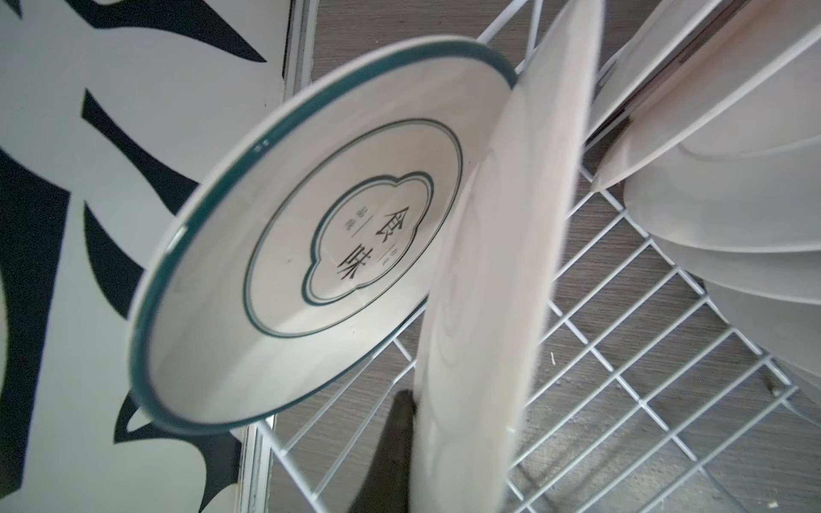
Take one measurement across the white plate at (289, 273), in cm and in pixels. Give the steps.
True span ≈ 14.6 cm
Opposite edges: (137, 400), (509, 65)
Span in pixels = √((509 − 137)² + (400 − 65)²) = 501 px
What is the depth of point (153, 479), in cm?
24.0
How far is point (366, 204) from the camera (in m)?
0.116
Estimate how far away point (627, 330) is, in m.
0.221
